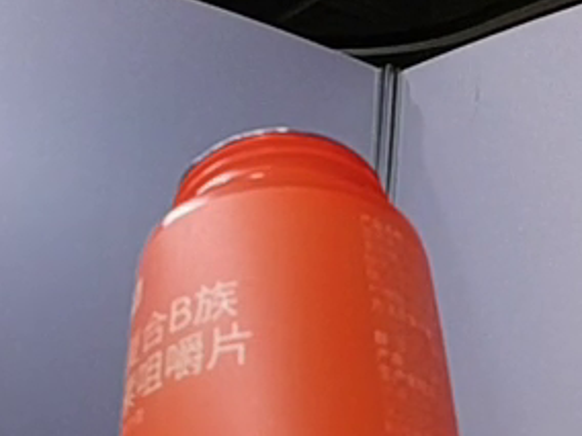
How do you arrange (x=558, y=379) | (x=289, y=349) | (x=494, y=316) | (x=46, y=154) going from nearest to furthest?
(x=289, y=349) → (x=558, y=379) → (x=46, y=154) → (x=494, y=316)

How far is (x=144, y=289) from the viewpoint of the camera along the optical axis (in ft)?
0.348

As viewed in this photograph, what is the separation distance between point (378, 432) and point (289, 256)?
27 mm

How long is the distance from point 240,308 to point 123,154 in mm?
836

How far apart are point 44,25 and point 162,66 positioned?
0.572ft

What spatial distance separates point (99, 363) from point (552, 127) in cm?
65.6

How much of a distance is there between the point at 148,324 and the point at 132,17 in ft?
2.945

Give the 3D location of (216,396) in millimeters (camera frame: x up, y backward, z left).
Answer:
(-22, -83, 9)

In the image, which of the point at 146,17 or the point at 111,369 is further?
the point at 146,17

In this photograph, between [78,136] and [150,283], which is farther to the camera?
[78,136]

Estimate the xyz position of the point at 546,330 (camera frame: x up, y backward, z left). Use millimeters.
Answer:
(-133, -814, -316)

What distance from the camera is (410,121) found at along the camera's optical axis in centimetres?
111.7

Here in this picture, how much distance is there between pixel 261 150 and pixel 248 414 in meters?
0.049

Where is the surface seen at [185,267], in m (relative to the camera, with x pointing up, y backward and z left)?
(-0.007, -0.099, 0.015)

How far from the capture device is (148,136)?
2.999 ft

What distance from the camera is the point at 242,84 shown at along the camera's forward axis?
3.292ft

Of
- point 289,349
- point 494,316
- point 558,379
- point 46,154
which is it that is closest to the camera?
point 289,349

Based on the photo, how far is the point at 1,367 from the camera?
2.532ft

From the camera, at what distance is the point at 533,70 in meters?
0.904

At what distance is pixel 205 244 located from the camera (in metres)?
0.100

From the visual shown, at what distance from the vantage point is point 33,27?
2.771 feet

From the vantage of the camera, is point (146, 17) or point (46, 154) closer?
point (46, 154)

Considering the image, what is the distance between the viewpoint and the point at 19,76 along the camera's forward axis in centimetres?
82.7
